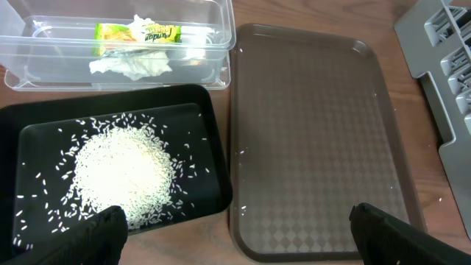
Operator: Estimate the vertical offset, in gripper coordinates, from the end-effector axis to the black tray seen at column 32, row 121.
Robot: down by 6 cm
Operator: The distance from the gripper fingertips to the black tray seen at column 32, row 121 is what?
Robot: 36 cm
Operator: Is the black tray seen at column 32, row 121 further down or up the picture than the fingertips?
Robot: up
